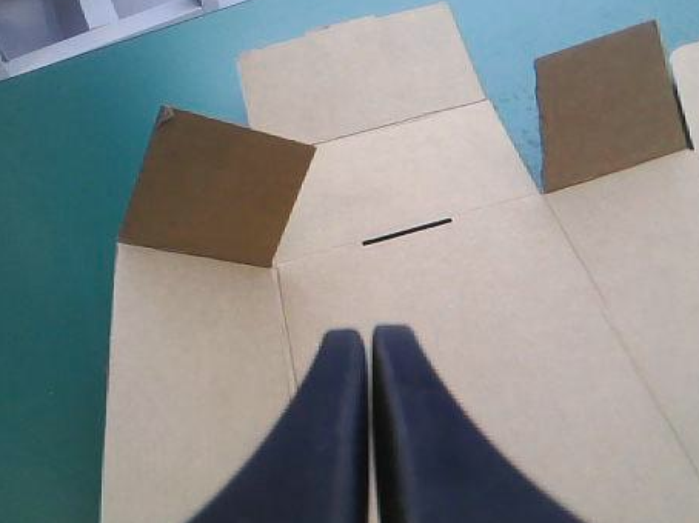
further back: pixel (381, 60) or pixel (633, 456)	pixel (381, 60)
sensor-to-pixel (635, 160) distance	19.1 in
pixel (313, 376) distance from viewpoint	4.0 in
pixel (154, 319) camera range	16.7 in
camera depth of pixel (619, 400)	15.2 in
